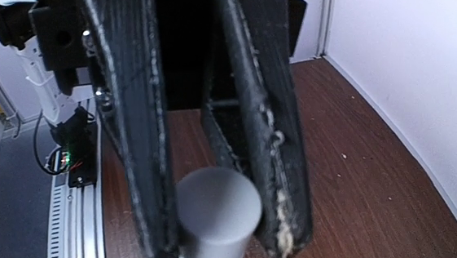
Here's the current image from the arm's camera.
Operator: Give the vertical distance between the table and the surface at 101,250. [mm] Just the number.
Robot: 0
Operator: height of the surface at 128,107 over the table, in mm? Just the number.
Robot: 438
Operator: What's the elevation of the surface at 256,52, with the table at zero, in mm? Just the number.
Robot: 439
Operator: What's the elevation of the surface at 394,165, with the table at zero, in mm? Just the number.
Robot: 0
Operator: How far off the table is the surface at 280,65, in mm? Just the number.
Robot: 437
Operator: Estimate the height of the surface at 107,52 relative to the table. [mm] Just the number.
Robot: 443
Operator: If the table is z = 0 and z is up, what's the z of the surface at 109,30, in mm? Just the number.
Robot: 445
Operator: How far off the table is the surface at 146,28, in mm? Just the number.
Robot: 444
